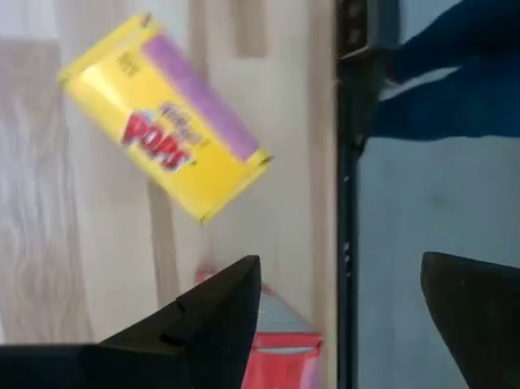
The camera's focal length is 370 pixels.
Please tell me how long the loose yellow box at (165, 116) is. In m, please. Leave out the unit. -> 0.072
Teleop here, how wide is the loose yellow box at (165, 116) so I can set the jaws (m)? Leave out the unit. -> 0.038
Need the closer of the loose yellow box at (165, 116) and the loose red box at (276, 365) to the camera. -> loose yellow box
